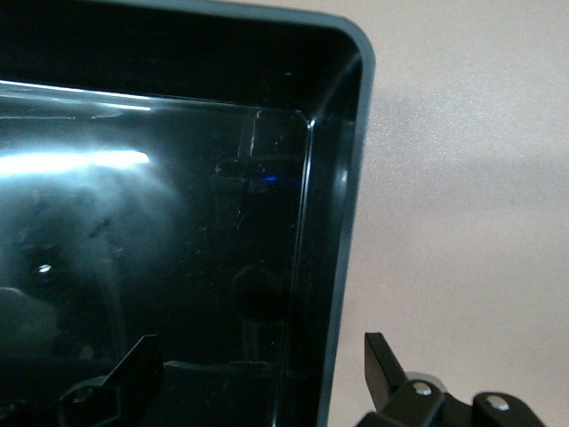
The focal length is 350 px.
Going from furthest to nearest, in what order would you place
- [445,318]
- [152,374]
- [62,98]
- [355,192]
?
[445,318] > [62,98] > [152,374] > [355,192]

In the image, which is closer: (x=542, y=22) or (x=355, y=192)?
(x=355, y=192)

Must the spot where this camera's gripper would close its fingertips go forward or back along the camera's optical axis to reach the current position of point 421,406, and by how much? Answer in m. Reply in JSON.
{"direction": "back", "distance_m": 0.068}

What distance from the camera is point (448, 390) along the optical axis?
22.2 cm

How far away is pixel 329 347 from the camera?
0.112 m

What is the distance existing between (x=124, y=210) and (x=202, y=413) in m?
0.136

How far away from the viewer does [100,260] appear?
0.205 m

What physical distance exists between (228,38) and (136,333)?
0.180 meters

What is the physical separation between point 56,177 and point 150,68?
0.323 ft

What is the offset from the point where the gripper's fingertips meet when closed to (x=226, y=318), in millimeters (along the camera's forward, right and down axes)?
(45, -26, 3)

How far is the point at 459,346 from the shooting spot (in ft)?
0.717

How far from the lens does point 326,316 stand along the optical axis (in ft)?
0.383

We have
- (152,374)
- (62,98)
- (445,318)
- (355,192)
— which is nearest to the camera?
(355,192)

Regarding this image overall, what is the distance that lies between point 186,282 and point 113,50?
12.8 cm

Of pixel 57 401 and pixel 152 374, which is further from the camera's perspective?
pixel 57 401

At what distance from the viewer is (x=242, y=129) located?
0.633 ft

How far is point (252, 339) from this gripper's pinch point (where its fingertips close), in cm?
5.0

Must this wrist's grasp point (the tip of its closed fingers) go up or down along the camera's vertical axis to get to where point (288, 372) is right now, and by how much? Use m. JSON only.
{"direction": "down", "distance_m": 0.035}

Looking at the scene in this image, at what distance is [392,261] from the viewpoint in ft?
0.689

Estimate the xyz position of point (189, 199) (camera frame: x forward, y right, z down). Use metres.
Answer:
(0.199, -0.056, -0.009)

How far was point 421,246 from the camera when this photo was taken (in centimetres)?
21.0

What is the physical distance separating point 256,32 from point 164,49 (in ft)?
0.141

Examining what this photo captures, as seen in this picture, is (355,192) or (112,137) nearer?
(355,192)

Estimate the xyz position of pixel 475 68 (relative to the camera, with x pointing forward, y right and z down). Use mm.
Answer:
(196, 108, -84)

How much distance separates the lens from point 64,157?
0.642 feet

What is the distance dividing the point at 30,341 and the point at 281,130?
20.1 cm

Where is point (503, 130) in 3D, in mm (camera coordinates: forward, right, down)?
(201, 128, -50)
